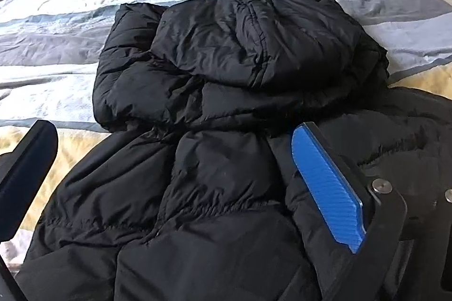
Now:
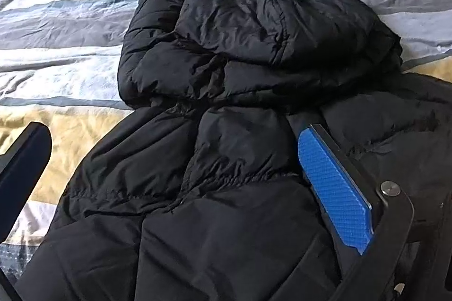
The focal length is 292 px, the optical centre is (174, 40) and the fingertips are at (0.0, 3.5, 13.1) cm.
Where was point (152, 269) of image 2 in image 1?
out of view
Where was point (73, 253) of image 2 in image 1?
[49, 285]
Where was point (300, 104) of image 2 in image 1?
[282, 127]
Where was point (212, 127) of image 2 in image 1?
[189, 154]
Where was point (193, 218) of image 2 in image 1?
[169, 251]
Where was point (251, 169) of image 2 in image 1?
[230, 198]
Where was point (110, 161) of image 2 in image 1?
[85, 189]
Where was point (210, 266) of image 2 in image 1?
out of view
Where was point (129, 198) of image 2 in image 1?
[104, 228]
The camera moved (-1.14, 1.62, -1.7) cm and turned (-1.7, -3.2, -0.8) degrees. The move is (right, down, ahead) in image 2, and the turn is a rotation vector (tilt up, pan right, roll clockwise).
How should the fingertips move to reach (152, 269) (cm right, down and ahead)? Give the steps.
Same point in image 1: out of view, so can't triangulate
Depth ≈ 17.7 cm
Right of the camera ≈ -1.7 cm
Down from the camera ≈ 18.0 cm
From the fingertips = (right, down, depth) - fingertips = (-1.7, 18.0, 17.7) - (0.0, 3.5, 13.1) = (-1.7, 14.5, 4.6) cm
Would closing now pinch that exact spot? no
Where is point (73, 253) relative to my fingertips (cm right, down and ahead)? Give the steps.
Same point in image 1: (49, 285)
Lens distortion: too large to triangulate
Depth ≈ 18.6 cm
Right of the camera ≈ -8.5 cm
Down from the camera ≈ 17.8 cm
From the fingertips = (right, down, depth) - fingertips = (-8.5, 17.8, 18.6) - (0.0, 3.5, 13.1) = (-8.5, 14.3, 5.5) cm
Would closing now pinch that exact spot? no
